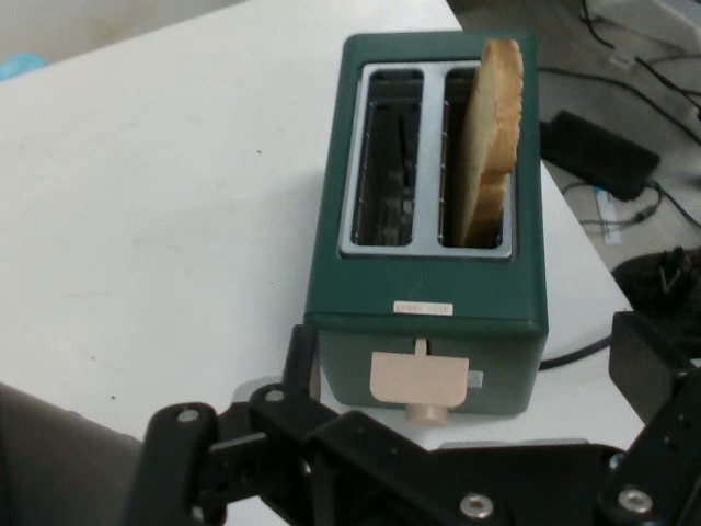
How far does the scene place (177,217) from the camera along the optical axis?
0.59 m

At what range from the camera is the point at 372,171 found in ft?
1.44

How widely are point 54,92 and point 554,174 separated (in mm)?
847

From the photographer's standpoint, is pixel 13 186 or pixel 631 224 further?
pixel 631 224

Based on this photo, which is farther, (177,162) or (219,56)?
(219,56)

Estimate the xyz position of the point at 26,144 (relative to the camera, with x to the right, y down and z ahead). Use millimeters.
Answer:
(-320, -117, 660)

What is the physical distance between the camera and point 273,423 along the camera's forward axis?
0.417 feet

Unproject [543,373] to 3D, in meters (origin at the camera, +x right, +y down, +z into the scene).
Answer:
(0.138, 0.080, 0.477)

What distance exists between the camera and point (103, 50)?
71.7 centimetres

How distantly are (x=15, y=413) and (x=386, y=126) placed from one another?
0.29m

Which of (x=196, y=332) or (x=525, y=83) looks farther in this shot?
(x=196, y=332)

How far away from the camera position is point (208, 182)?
60.7cm

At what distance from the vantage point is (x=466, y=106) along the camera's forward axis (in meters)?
0.43

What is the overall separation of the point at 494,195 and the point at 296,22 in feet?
1.41

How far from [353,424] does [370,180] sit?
32.0 centimetres

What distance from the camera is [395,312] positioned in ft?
1.11

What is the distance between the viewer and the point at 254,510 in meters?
0.45

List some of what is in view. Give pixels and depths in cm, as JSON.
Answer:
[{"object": "green toaster", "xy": [427, 341], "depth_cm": 34.7}, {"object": "beige lever", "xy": [418, 379], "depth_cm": 33.7}, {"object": "bread slice", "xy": [490, 136], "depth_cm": 34.2}]
